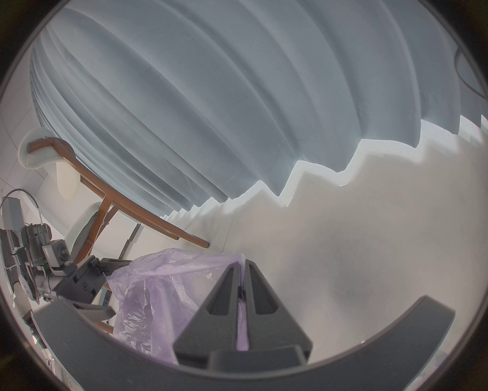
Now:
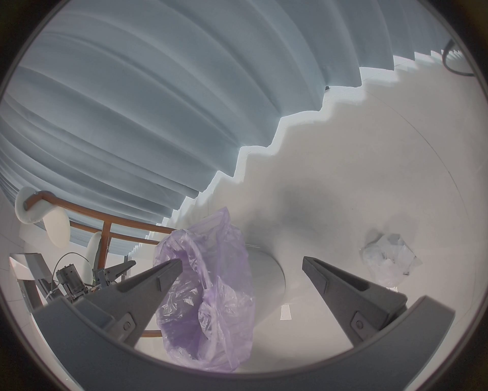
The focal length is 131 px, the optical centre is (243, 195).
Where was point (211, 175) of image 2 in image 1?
[249, 183]
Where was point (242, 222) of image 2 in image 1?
[270, 263]
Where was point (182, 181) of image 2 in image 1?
[212, 179]
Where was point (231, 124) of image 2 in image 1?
[300, 125]
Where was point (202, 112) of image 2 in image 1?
[264, 98]
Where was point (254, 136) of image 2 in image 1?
[326, 152]
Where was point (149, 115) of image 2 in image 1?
[191, 80]
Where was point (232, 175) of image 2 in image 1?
[278, 193]
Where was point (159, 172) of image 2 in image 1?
[187, 160]
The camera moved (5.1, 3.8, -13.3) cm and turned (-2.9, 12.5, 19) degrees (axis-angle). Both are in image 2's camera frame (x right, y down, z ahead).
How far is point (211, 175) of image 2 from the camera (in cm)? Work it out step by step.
Same point in image 1: (249, 183)
Lens distortion: small
With the camera's turn undone = (249, 183) rotated by (2.9, -12.5, -19) degrees = (215, 180)
Shift in y = 180 - 175 = 5 px, too small to triangulate
Depth ≈ 60.8 cm
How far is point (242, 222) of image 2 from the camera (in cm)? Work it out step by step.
Same point in image 1: (270, 263)
Lens distortion: too large to triangulate
Depth ≈ 44.6 cm
